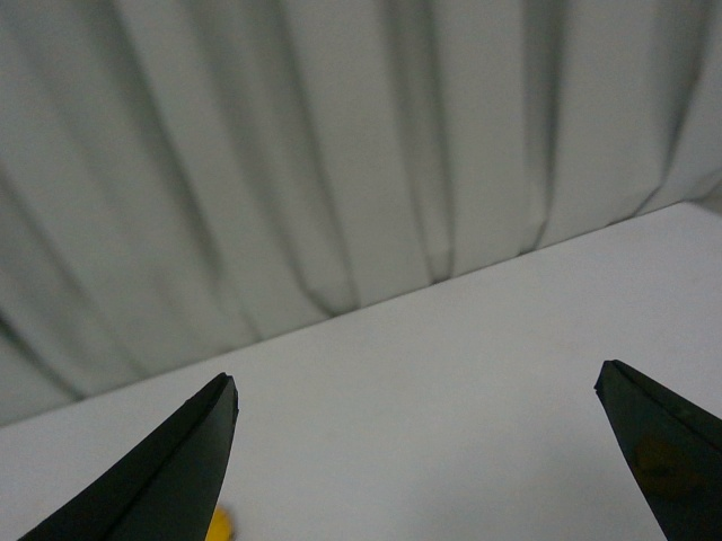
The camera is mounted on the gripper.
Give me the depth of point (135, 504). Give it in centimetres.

About 6.8 centimetres.

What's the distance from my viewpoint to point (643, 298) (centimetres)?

About 48.5 centimetres.

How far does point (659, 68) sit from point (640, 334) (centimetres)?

About 27.9 centimetres.

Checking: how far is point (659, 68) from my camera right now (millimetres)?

About 466 millimetres.

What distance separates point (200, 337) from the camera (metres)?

About 0.532 metres.

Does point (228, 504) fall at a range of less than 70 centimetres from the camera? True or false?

True.

